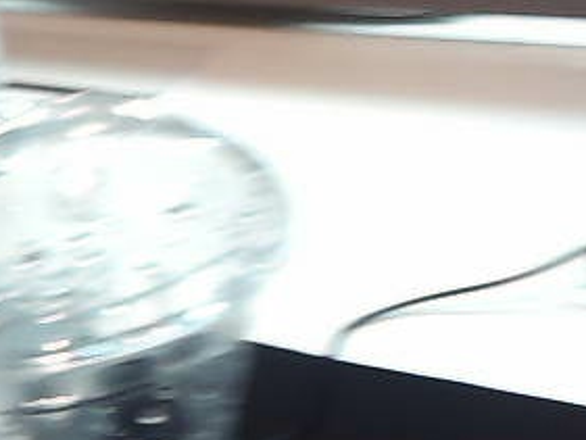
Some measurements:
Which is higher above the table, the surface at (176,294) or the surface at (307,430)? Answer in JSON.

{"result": "surface at (176,294)"}

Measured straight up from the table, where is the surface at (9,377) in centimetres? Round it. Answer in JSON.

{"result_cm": 14}

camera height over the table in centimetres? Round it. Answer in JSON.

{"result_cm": 24}

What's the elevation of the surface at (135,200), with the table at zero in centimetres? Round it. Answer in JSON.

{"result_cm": 15}

